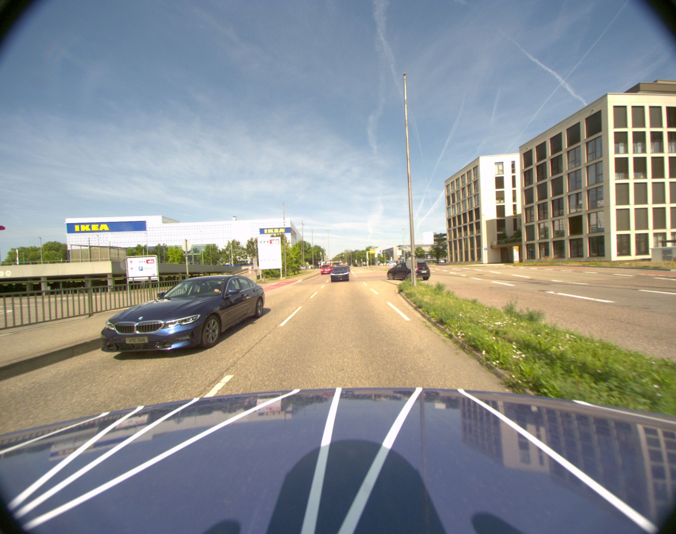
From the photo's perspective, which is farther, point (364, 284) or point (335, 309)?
point (364, 284)

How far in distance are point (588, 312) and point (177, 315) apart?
1061 centimetres

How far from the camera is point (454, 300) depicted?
837cm

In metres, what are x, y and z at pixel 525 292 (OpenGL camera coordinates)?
(8.96, -1.09, -11.44)

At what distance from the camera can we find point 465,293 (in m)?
11.6

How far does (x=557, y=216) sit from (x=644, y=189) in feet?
30.5

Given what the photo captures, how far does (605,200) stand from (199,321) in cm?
5014

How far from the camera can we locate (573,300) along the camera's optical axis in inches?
351

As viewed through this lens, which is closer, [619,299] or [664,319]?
[664,319]

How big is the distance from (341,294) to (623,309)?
1069 cm

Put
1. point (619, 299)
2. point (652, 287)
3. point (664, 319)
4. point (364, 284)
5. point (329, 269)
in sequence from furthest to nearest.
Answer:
point (329, 269)
point (364, 284)
point (652, 287)
point (619, 299)
point (664, 319)

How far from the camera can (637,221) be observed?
109 feet

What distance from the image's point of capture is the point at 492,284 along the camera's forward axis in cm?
1554

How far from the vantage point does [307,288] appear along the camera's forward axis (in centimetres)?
1978

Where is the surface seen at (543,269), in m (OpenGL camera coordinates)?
(20.87, -0.03, -24.29)

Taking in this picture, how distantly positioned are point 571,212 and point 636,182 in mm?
7090

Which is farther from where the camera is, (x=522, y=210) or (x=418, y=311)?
(x=522, y=210)

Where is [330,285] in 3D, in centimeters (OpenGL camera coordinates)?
(-82, -141, -2089)

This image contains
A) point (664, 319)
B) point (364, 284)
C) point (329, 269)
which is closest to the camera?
point (664, 319)

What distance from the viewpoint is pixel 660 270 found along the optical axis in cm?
1734

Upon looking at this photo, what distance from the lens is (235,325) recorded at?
19.4 ft

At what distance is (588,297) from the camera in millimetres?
9398

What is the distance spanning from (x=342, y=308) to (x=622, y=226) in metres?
46.8
